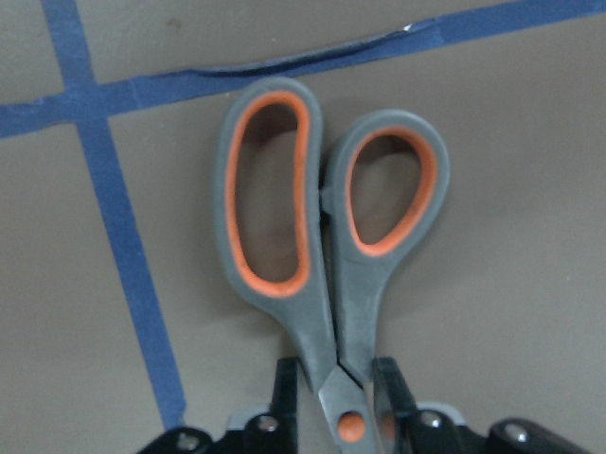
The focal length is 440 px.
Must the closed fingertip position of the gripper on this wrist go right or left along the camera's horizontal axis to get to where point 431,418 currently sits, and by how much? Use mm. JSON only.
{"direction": "right", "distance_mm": 20}

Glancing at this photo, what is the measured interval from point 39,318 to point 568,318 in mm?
196

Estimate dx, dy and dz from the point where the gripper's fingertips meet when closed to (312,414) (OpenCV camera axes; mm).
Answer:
(-9, 11, 3)

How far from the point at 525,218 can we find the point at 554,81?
0.051 m

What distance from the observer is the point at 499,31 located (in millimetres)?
155

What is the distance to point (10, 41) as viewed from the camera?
13.4 centimetres

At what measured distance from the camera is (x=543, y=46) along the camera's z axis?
0.158 m

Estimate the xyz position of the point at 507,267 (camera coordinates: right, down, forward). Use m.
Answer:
(0.078, 0.015, 0.168)

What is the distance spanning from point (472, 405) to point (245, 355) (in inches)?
3.64

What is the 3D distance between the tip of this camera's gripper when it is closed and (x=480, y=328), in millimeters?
60

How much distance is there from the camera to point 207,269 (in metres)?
0.152

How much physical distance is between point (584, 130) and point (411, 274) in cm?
8.5

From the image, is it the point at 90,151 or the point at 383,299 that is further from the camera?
the point at 383,299

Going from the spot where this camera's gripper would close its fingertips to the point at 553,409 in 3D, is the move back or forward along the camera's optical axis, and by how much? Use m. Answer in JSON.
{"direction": "forward", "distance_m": 0.019}

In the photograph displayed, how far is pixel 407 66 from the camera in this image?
0.499 ft

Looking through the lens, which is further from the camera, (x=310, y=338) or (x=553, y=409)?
(x=553, y=409)

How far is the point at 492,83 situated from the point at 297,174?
78mm

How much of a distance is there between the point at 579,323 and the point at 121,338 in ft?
0.572

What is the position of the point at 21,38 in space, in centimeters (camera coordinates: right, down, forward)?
(-8.7, -5.8, 13.4)

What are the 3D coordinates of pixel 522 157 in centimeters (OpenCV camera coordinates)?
(8.1, -2.6, 16.3)

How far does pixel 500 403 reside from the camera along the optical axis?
17.5 centimetres

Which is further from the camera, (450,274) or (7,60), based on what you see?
(450,274)

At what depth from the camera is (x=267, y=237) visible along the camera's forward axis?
0.153 m

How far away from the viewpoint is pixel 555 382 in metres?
0.178

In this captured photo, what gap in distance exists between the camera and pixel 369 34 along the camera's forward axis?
0.149 metres
